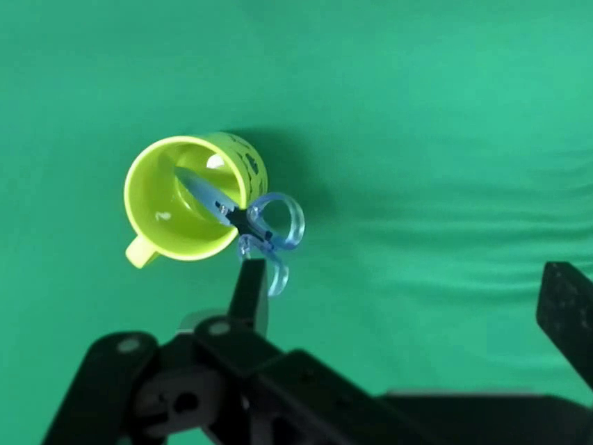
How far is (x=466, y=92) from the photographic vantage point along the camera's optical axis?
1.347 feet

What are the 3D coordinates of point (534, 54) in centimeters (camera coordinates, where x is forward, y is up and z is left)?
(40.0, 13.4, -18.9)

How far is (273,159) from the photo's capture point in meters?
0.436

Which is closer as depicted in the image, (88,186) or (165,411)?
(165,411)

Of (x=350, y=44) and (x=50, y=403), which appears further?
(x=50, y=403)

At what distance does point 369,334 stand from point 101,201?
26.8 centimetres

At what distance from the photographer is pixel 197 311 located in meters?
0.474

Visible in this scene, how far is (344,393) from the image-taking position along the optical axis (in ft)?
0.287

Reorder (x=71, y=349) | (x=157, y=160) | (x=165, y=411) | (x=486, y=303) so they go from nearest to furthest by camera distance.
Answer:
(x=165, y=411) → (x=157, y=160) → (x=486, y=303) → (x=71, y=349)

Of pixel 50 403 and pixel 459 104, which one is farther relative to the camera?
pixel 50 403

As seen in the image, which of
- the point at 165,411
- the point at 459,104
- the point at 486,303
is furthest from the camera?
the point at 486,303

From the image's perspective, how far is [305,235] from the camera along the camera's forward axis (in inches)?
17.61

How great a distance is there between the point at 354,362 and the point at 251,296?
0.360 meters

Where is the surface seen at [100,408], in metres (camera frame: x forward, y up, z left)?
(0.090, -0.032, 0.034)

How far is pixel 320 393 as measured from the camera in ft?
0.286

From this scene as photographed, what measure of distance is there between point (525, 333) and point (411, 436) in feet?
1.388

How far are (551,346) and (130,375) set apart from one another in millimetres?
442

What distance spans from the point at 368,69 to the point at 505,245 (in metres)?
0.189

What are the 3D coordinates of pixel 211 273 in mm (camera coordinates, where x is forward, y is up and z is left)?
(465, -46, 77)

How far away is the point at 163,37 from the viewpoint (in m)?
0.424

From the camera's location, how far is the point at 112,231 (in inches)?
18.37

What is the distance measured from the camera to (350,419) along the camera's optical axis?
80 millimetres

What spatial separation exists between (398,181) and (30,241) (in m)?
0.339
